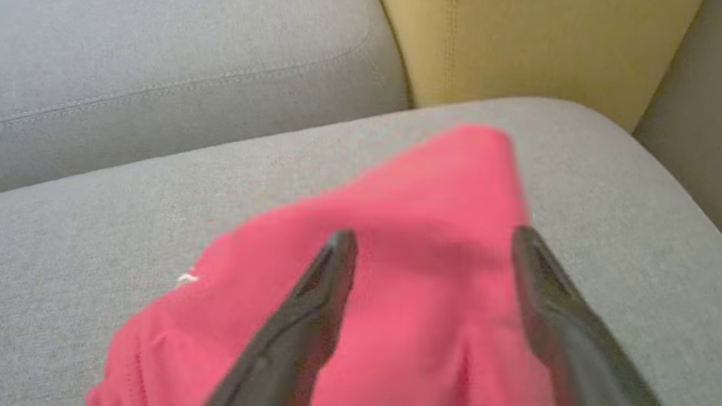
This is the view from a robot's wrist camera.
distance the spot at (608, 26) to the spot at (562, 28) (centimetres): 5.1
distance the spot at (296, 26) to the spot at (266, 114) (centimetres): 10.5
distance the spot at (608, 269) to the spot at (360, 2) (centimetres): 43.5
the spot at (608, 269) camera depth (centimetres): 22.1
